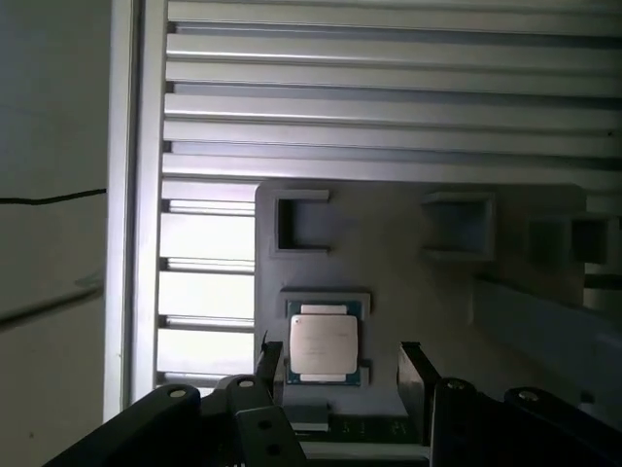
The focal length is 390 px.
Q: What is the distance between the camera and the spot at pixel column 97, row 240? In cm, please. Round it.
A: Roughly 109 centimetres.
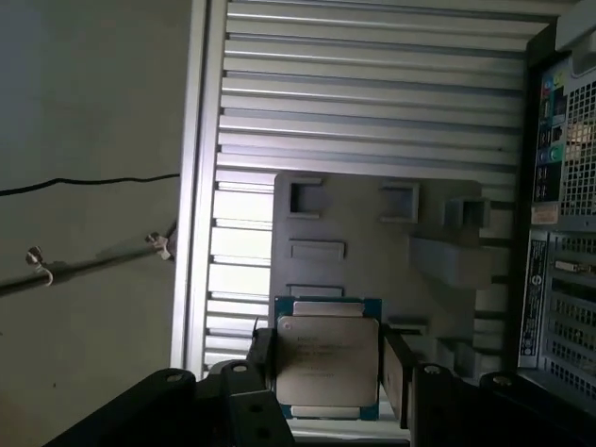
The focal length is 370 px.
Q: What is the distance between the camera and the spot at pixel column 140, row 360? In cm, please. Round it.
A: Roughly 124 centimetres.
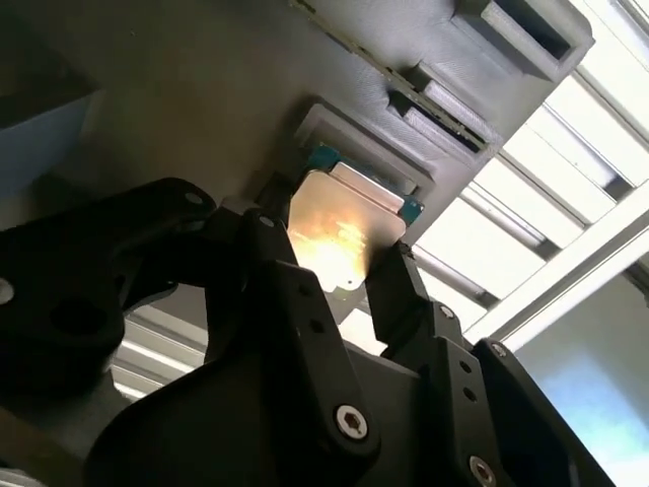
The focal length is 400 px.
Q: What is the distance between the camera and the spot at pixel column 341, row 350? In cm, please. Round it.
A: Roughly 8 centimetres.
